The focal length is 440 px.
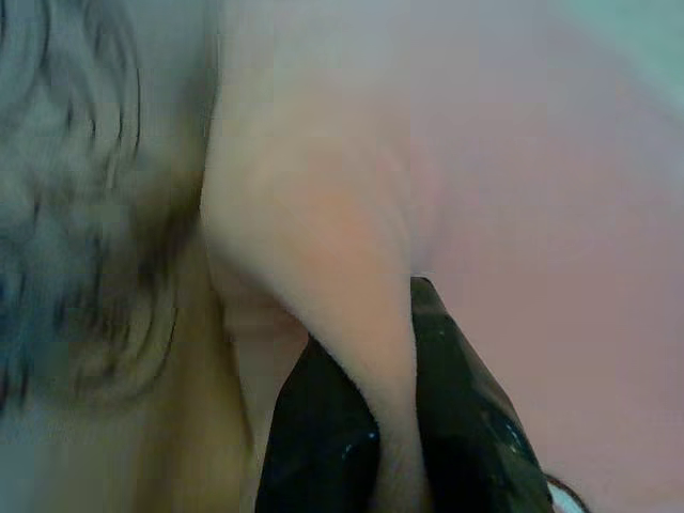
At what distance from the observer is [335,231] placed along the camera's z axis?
69 millimetres

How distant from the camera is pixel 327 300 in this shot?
6.3 cm

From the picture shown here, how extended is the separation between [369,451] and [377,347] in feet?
0.044

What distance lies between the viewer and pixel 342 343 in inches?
2.41

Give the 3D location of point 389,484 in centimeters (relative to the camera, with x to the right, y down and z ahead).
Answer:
(0.6, 3.1, 5.9)

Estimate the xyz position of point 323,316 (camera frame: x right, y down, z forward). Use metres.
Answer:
(-0.003, 0.009, 0.063)

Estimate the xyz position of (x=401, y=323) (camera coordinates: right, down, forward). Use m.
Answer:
(0.008, 0.010, 0.064)

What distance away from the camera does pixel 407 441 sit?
0.191 ft

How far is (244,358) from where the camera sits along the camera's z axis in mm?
113

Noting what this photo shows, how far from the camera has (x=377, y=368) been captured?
6.0 centimetres

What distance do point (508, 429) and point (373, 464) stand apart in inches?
0.73

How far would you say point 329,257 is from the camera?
0.214 ft

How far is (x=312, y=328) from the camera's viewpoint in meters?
0.064

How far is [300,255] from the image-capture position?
65 mm
